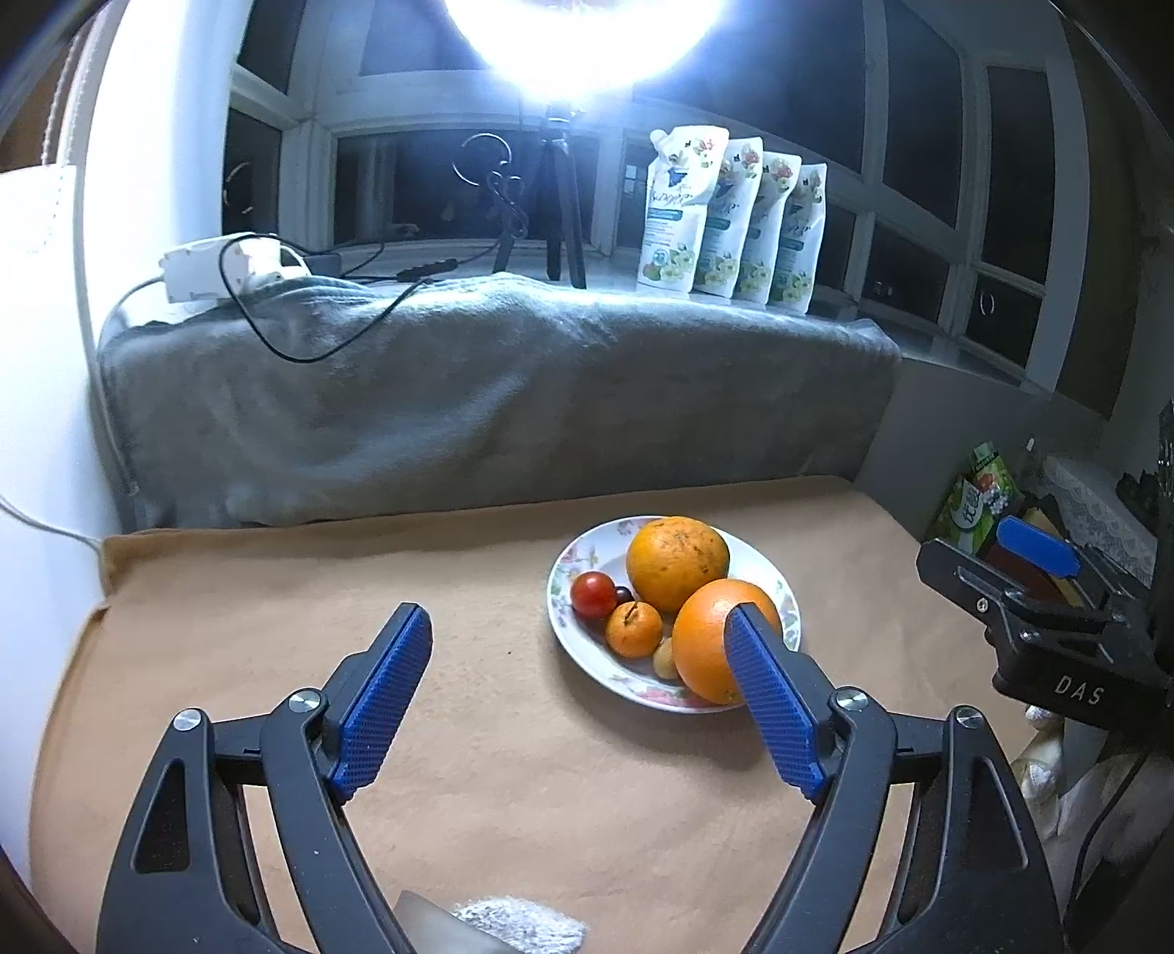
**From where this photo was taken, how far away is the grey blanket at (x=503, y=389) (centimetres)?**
31.8cm

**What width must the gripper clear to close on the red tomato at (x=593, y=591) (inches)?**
1.1in

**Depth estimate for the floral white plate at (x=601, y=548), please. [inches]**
13.3in

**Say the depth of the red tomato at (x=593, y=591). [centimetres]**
27.9cm

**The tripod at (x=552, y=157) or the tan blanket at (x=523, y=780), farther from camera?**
The tripod

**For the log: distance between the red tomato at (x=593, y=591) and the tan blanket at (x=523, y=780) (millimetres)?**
124mm

